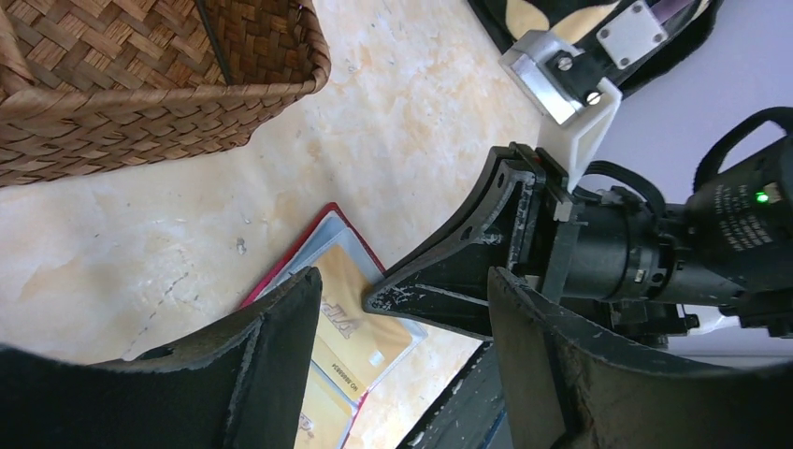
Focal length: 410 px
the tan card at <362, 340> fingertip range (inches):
4.5
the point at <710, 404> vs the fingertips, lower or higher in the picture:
lower
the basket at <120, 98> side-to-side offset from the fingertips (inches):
left 3.1
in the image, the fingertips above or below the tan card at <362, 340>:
above
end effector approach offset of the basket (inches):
0.6
